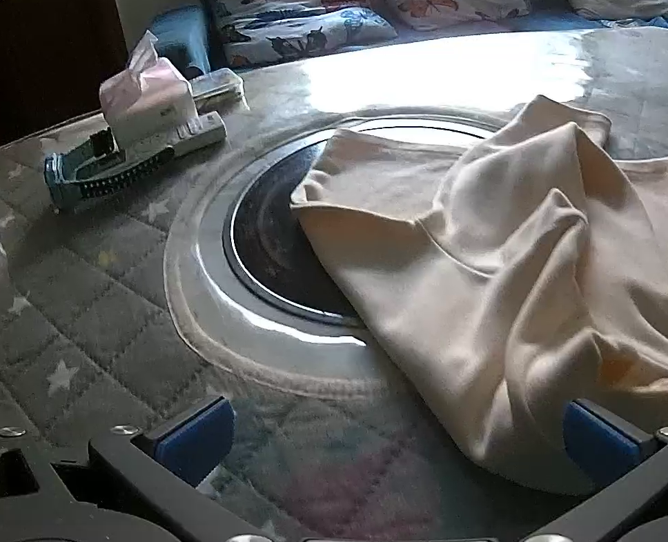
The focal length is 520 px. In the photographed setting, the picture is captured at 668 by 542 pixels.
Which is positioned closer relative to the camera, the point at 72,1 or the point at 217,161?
the point at 217,161

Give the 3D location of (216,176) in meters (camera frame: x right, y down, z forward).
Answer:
(-0.100, -0.079, 0.419)

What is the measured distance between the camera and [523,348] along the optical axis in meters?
0.185

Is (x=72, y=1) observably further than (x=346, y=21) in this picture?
Yes

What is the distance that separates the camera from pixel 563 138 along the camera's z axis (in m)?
0.297

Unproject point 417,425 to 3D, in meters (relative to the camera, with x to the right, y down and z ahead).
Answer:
(0.036, 0.069, 0.221)

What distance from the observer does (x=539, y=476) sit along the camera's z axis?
178 millimetres

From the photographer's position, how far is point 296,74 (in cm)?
57.7

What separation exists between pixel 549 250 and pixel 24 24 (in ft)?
8.542

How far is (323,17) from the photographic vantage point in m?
1.682

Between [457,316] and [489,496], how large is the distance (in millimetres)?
90

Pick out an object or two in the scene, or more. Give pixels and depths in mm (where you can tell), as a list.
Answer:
- cream-coloured garment (507, 268)
- round table (52, 330): 305 mm
- sofa (535, 20): 1803 mm
- remote (197, 134): 451 mm

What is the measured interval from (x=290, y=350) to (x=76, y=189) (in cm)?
27.2

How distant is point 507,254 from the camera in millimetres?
267

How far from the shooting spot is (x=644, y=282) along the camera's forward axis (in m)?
0.221

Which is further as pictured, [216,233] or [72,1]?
[72,1]

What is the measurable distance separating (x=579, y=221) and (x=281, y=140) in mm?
300

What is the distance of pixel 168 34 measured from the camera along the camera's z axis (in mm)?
1423
